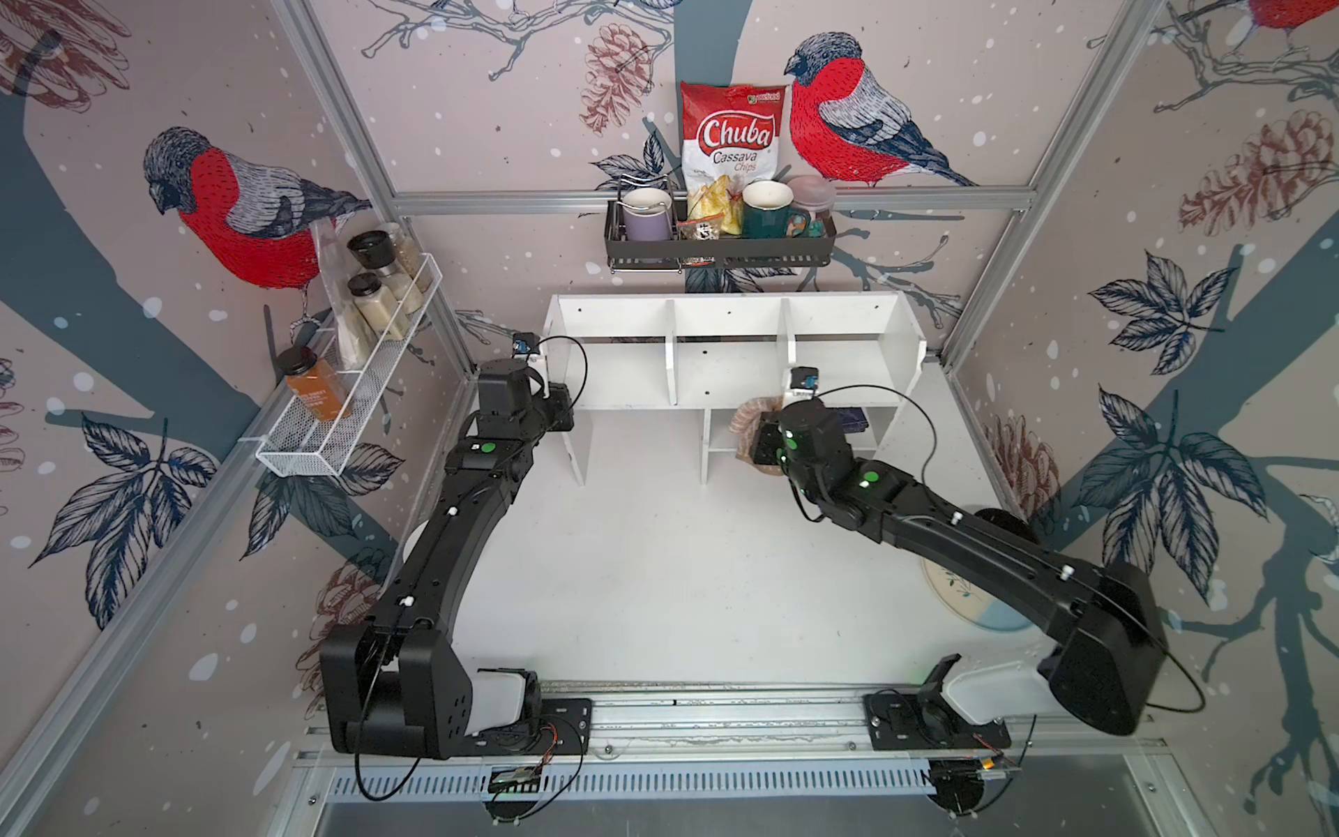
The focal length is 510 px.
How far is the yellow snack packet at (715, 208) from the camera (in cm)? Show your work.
True size ≈ 9.5 cm
Opposite edges: (715, 178), (715, 238)
Size in the image = 238 - 178 = 60 px
Distance from the camera = focal length · true size / size in the image = 510 · 9.5 / 60 = 80.8 cm
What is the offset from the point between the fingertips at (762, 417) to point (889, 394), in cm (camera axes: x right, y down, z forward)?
15.9, -3.5, -10.6
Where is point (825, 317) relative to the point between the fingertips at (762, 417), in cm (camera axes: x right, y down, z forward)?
11.6, -16.9, 6.0
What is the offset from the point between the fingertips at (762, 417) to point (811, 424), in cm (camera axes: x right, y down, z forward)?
2.0, 0.1, -23.0
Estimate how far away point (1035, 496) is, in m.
0.988
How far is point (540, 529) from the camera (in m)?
0.956
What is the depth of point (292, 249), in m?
0.737
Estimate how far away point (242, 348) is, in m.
0.693
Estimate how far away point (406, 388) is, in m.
1.030
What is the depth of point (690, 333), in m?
0.880
